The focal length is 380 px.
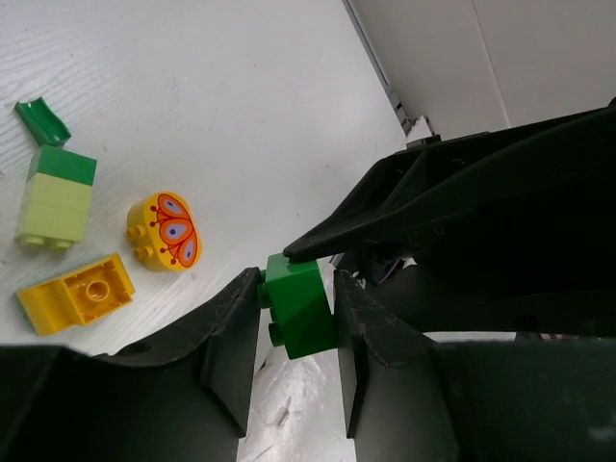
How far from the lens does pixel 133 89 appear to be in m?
0.310

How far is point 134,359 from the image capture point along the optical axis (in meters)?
0.063

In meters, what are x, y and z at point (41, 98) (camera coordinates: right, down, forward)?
(-0.183, -0.094, 0.254)

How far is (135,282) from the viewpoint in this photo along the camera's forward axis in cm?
29.4

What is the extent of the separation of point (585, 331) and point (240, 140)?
33.3cm

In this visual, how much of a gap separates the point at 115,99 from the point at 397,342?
0.311 m

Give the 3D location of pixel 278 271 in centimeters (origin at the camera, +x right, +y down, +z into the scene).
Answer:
(-1.2, 1.3, 13.5)

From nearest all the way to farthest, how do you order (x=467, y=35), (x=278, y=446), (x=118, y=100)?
(x=118, y=100) → (x=278, y=446) → (x=467, y=35)

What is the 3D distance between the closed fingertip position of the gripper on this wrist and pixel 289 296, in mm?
21

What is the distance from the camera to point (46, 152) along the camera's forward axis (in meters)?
0.233

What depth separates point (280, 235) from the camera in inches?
16.23

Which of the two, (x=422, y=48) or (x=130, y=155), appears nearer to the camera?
(x=130, y=155)

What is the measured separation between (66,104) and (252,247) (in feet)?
0.641

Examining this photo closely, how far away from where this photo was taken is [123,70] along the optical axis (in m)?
0.306

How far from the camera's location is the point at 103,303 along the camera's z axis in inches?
9.24

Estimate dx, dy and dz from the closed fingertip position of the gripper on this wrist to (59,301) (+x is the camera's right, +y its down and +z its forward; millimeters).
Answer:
(-149, 24, 79)

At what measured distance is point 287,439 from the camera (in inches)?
15.16

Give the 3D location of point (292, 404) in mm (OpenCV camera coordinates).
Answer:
(-20, 178, 396)

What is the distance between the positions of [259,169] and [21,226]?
22.1cm

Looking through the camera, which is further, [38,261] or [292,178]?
[292,178]

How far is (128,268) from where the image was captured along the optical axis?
0.291 m

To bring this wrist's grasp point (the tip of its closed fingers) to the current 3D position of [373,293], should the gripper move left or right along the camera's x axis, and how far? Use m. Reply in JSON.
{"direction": "right", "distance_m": 0.034}

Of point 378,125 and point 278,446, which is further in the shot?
point 378,125

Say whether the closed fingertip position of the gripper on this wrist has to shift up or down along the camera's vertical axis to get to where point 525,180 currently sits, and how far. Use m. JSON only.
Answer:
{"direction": "up", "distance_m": 0.035}

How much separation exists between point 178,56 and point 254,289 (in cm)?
29.7

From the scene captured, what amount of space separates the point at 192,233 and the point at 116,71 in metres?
0.145

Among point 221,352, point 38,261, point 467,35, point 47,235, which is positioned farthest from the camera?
point 467,35
